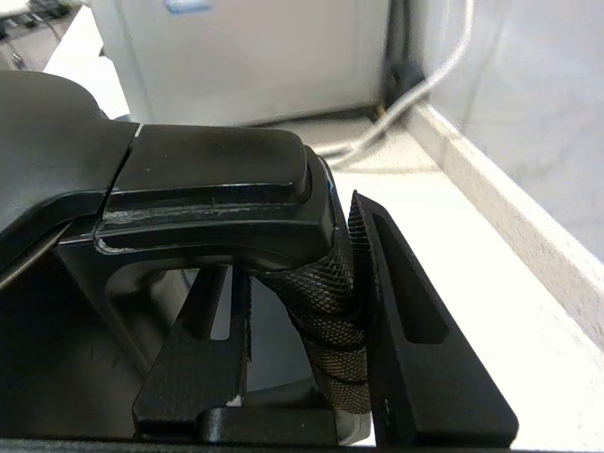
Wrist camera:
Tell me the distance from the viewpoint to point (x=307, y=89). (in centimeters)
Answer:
The depth is 55 centimeters.
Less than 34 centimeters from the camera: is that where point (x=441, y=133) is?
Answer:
No
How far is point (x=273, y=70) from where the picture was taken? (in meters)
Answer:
0.52 meters from the camera.
